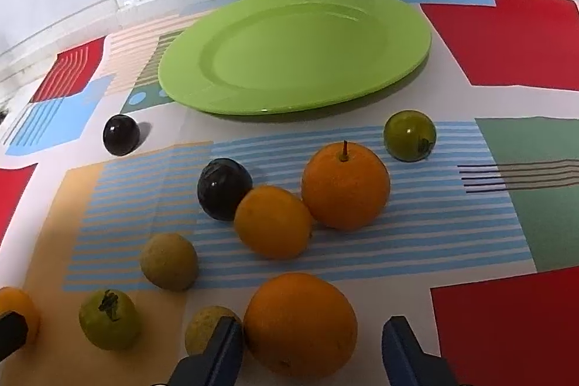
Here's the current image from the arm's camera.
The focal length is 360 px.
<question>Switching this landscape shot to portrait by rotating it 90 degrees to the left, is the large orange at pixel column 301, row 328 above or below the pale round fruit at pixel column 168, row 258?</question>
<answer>above</answer>
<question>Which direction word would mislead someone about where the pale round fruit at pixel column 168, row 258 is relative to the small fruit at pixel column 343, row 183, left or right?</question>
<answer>right</answer>
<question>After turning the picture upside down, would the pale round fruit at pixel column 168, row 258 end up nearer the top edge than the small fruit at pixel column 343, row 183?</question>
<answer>yes</answer>
